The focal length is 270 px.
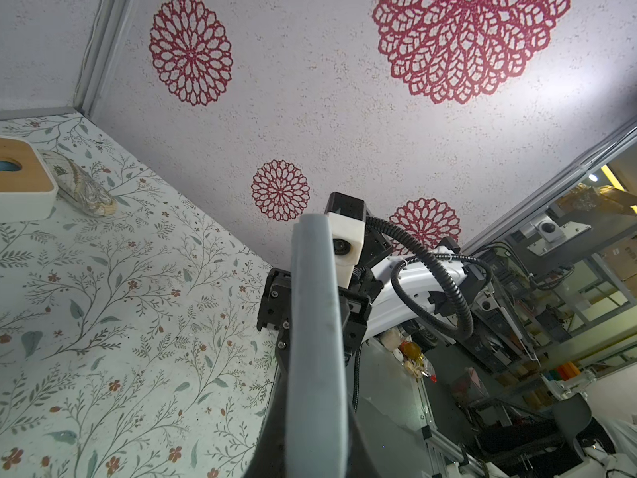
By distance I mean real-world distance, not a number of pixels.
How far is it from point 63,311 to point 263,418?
0.36 m

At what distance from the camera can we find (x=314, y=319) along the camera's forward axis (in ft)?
0.23

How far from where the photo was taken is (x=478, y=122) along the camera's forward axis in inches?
25.51

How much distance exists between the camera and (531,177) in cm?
69.2

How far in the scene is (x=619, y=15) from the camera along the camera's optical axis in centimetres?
54.7

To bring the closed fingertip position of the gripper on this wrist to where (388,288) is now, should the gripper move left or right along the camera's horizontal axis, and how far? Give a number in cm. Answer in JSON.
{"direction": "right", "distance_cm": 10.8}

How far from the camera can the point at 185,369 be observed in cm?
44.8

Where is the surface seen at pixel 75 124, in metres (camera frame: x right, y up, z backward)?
(-0.580, 0.257, -0.618)

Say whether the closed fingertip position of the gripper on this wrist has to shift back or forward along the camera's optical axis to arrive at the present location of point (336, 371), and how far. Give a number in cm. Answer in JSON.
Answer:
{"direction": "back", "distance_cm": 3.0}

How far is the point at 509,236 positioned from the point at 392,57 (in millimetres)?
531

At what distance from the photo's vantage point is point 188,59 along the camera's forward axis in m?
0.64

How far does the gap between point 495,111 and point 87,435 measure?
915 millimetres

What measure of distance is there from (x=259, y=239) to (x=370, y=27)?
1.929 ft

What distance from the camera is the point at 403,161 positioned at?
702mm

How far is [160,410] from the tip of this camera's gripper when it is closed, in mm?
417

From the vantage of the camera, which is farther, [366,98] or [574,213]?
[574,213]

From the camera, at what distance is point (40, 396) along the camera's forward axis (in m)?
0.31

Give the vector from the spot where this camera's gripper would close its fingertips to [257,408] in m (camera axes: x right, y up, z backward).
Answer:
(-0.109, -0.243, -0.400)

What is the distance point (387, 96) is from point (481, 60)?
8.00 inches

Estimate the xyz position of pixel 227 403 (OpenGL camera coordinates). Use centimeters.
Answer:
(-15.8, -26.7, -46.2)

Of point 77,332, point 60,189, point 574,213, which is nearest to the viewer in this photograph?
point 77,332

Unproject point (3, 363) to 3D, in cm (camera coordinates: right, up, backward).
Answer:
(-37.8, -14.1, -30.9)

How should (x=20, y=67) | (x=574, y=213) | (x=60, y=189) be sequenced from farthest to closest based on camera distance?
(x=574, y=213) > (x=20, y=67) > (x=60, y=189)

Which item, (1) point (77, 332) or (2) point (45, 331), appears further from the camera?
(1) point (77, 332)

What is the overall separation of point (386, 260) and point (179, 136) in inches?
25.72

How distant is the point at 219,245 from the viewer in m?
0.70
